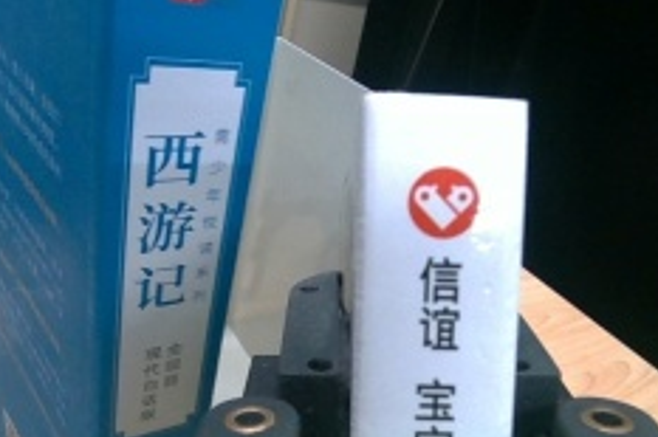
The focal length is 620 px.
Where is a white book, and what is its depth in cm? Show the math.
Position in the image: (413, 382)
Opposite edges: (354, 359), (512, 367)
Apparent size = √((512 − 354)² + (367 − 359)²) = 158 px
Real size ≈ 1.8 cm
Distance = focal length × real size ÷ apparent size = 620 × 1.8 ÷ 158 = 7.1 cm
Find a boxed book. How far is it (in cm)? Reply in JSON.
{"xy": [83, 57], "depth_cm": 9.6}
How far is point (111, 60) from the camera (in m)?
0.092
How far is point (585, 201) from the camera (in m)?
1.099
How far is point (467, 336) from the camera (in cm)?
7.0
